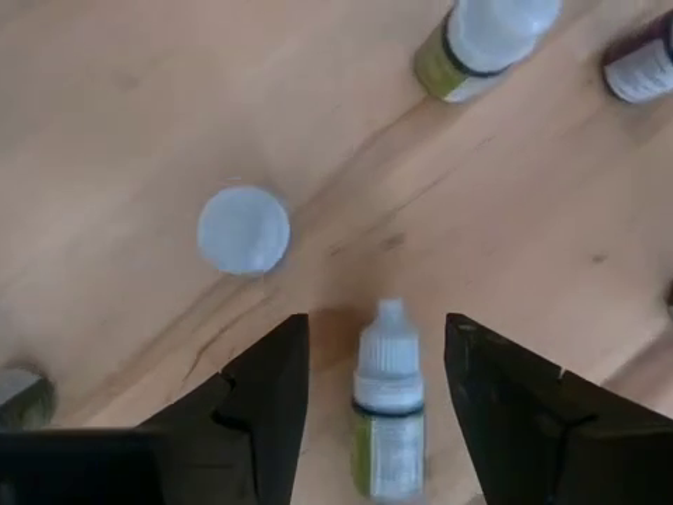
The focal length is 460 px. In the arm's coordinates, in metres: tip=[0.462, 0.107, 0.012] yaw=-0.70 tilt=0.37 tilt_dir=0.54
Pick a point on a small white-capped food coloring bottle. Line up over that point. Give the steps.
Small white-capped food coloring bottle: at (384, 400)
Spot straight below the gripper: (379, 329)
Offset right in the picture ~ 0.001 m
Offset up in the picture ~ -0.016 m
Picture right, in the arm's axes = (cos(yaw), sin(yaw)) = (cos(-0.70), sin(-0.70)) = (0.765, -0.644)
Picture up, in the arm's axes = (-sin(yaw), cos(yaw)) = (0.644, 0.765)
Move = offset right * picture right + offset up * picture up = 0.001 * (0.765, -0.644) + (-0.016) * (0.644, 0.765) = (-0.010, -0.013) m
New position = tip + move = (0.462, 0.107) + (-0.010, -0.013) = (0.452, 0.094) m
Length of the move = sqrt((-0.010)**2 + (-0.013)**2) = 0.016 m
Lined up already (within 0.02 m)? 0.016 < 0.02, so yes
